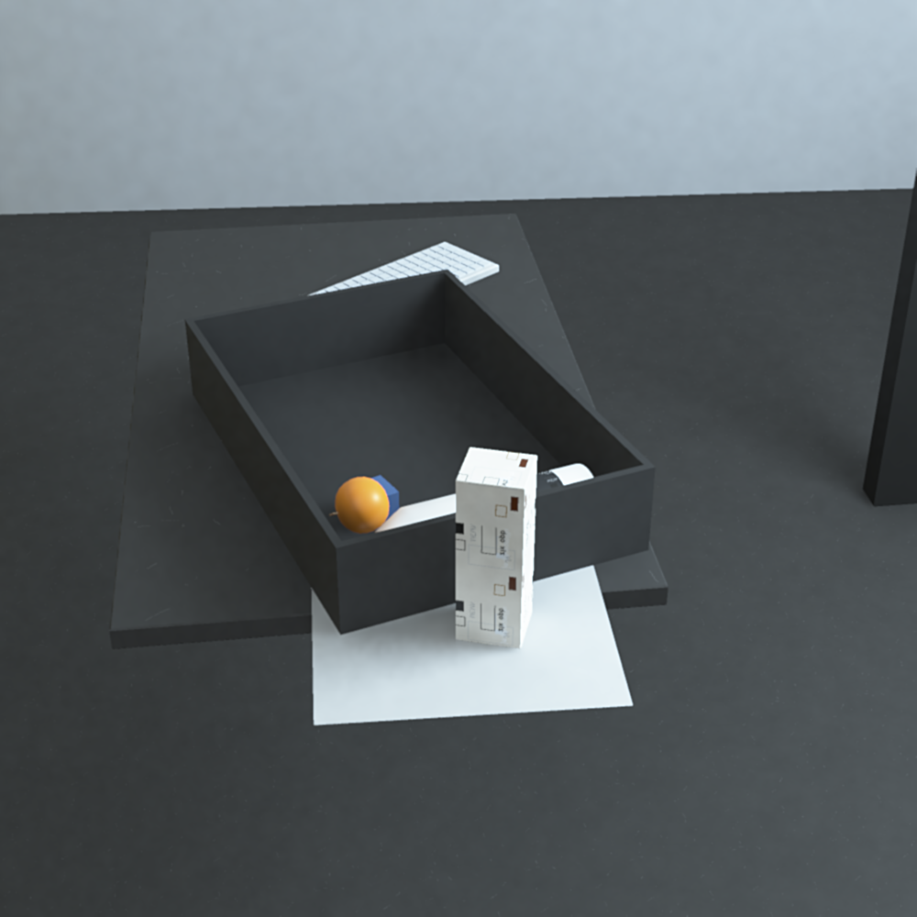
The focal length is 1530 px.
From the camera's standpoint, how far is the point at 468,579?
1664 millimetres

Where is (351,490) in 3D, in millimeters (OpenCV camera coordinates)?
(-123, 36, 1760)

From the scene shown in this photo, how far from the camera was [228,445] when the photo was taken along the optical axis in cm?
203.8

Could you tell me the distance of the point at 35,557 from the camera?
118.36 inches

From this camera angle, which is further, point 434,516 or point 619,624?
point 619,624

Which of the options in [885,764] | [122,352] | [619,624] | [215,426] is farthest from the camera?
[122,352]

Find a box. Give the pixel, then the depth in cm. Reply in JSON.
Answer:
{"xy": [494, 546], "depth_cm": 163.3}

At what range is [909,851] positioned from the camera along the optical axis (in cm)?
235.3

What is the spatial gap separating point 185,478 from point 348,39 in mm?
2556

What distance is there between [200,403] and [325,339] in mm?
208

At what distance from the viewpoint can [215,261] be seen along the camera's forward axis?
8.413 ft

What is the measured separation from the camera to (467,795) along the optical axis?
245.4cm

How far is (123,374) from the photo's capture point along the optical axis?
3634mm

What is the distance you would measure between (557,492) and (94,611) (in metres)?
1.386

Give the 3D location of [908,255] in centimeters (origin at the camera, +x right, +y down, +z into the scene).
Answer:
(85.3, -38.5, 289.6)

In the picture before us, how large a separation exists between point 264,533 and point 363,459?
20.1 cm

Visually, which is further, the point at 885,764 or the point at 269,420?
the point at 885,764

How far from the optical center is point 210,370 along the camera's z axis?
80.29 inches
